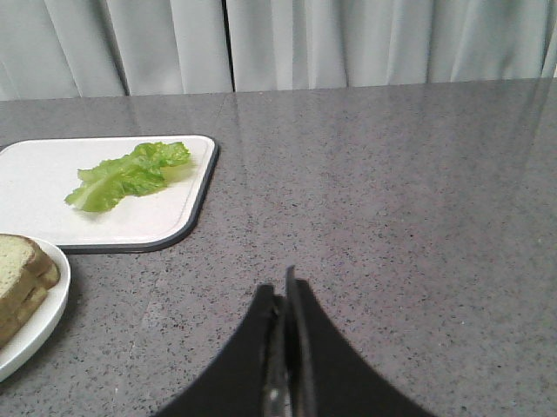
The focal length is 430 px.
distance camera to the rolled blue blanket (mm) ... Rolled blue blanket not visible
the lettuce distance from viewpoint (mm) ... 504
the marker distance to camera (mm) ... Not in view
